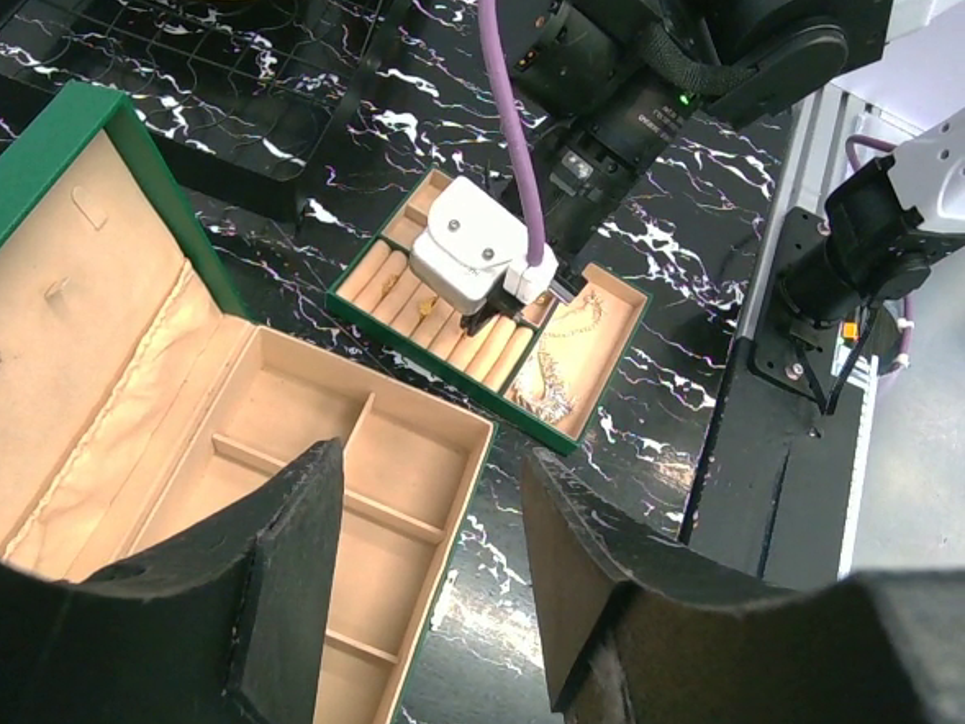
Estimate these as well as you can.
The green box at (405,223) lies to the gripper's left.
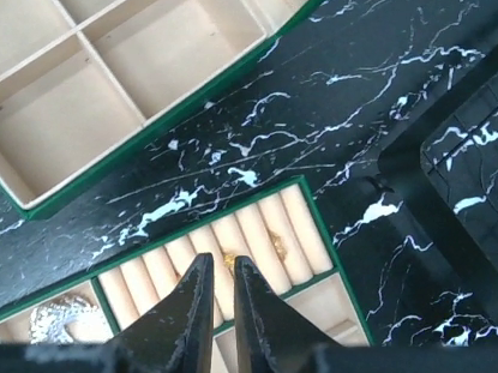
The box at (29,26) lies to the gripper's left.
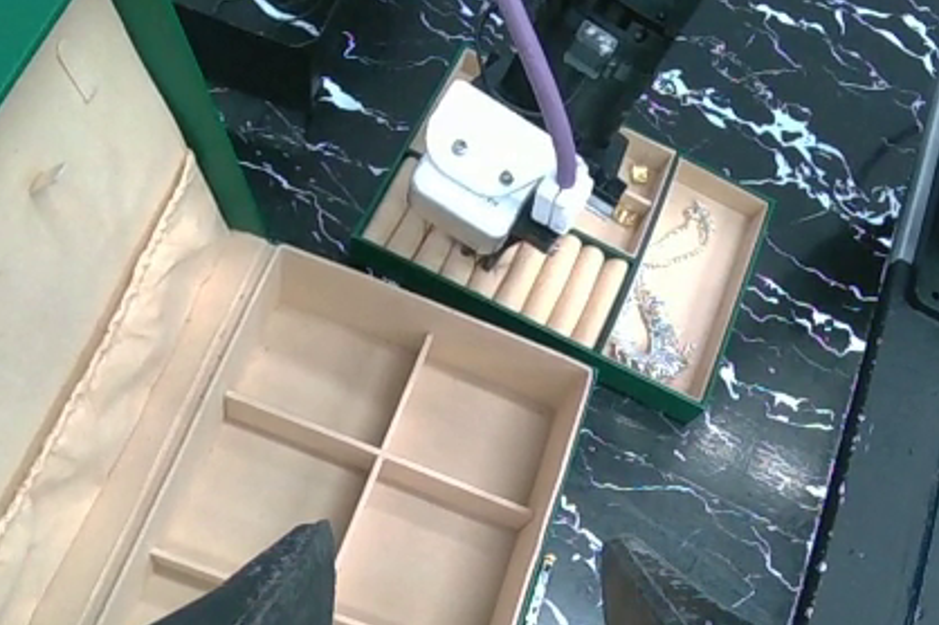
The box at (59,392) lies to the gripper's left.
